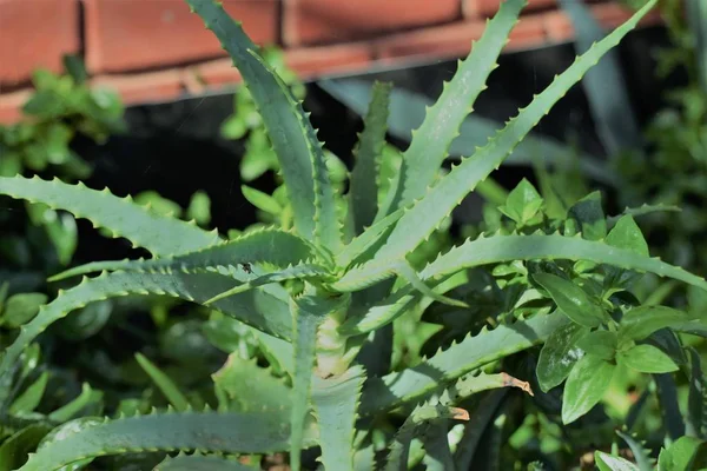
<question>What's the depth of the green leaf at (217, 256) in this frame? Reply in plain English.</question>
<answer>That's 1.23 m.</answer>
<question>If you stretched a string from the spot at (27, 269) straight to the spot at (383, 404), how long would it be? Reply in plain English.</question>
<answer>~0.70 m</answer>
<question>Straight-line distance, the green leaf at (217, 256) to the spot at (243, 371)? Reply in plain English.</question>
<answer>Roughly 0.23 m.</answer>
<question>Looking at this photo, what's the depth of the spot at (298, 184)? Reply in plain English.</question>
<answer>Depth: 1.35 m.</answer>
